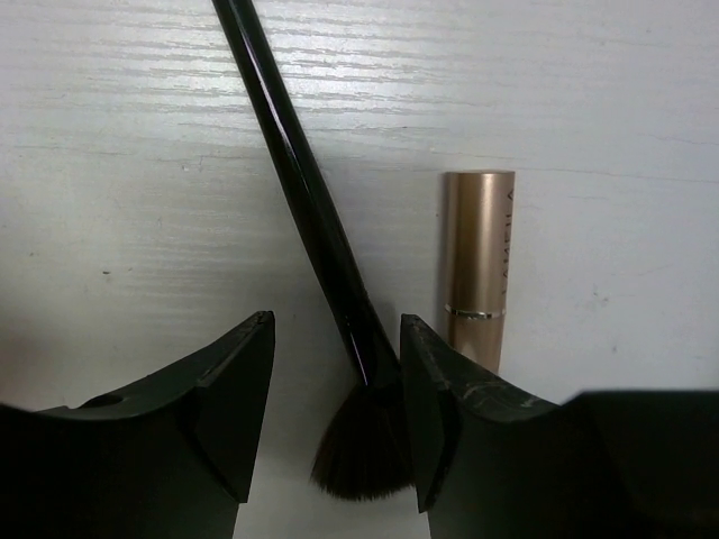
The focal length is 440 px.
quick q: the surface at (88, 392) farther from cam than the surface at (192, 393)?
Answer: Yes
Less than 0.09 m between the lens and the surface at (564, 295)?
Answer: No
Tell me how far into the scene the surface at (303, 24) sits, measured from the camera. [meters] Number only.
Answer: 0.137
